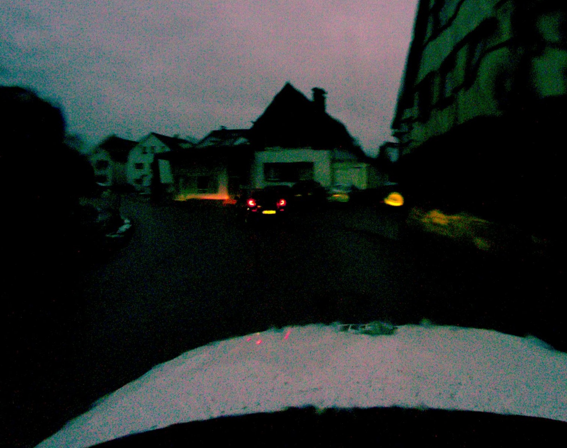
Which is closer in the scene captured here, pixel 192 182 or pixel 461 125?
pixel 461 125

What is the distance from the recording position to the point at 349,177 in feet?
92.6

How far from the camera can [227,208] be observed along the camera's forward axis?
3384 cm

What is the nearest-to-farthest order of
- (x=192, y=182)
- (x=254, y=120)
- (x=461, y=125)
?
(x=461, y=125)
(x=254, y=120)
(x=192, y=182)

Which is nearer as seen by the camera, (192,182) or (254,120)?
(254,120)

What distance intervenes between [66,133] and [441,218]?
386 inches

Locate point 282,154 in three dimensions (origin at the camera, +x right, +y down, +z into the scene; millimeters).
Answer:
(26, -5653, 30230)

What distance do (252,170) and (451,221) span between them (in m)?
23.9

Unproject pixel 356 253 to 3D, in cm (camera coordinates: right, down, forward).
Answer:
(167, 68, 825)

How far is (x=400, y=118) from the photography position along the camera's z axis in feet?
82.3

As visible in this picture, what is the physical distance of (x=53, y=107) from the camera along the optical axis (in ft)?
34.6

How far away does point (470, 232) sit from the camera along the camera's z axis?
773 cm

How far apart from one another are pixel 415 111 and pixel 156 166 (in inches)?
1332

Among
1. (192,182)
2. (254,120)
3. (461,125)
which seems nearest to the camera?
(461,125)

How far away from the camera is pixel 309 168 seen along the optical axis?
29.5m

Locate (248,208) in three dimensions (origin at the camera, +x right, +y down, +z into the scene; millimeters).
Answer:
(-1367, -660, 15711)

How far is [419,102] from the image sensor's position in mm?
11570

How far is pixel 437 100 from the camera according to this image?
380 inches

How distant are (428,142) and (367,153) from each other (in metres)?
17.2

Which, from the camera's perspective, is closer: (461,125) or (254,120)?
(461,125)

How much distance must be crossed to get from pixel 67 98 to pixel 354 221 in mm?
9799

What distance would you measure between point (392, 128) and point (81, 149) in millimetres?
20878

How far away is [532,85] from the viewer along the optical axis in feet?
18.2
